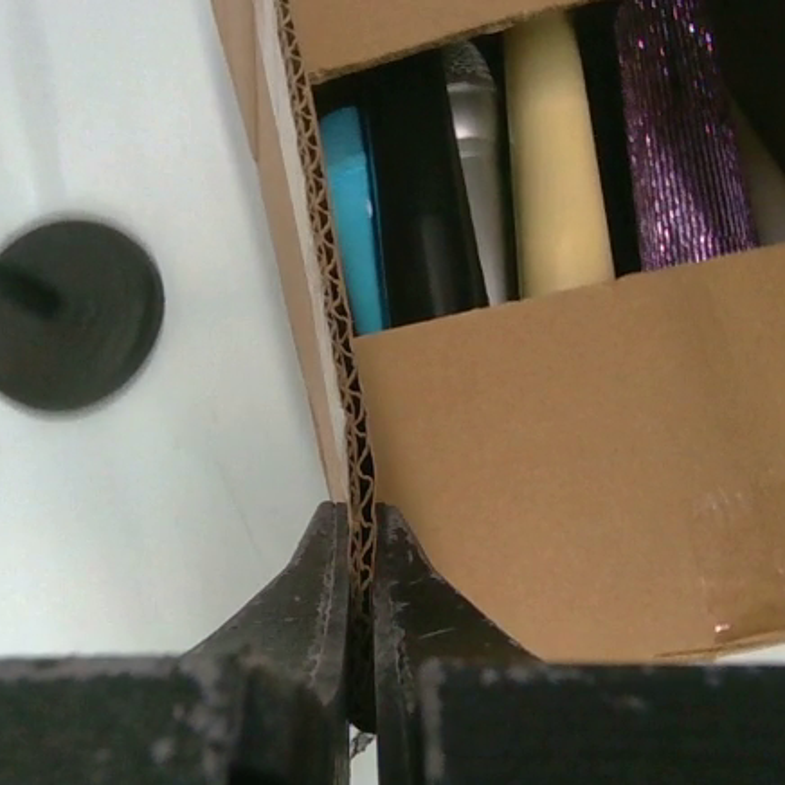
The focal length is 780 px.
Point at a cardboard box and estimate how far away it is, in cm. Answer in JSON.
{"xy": [771, 445], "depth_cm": 18.2}
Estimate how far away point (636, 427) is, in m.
0.185
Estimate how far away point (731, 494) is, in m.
0.180
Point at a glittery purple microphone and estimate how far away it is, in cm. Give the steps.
Location: (695, 225)
Endpoints: (626, 136), (732, 123)
Size in pixels = sqrt((732 - 626)^2 + (136 - 123)^2) = 107 px
Actual size: about 3.1 cm
Depth = focal length * actual size / size in pixels = 780 * 3.1 / 107 = 22.6 cm
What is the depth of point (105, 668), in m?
0.035
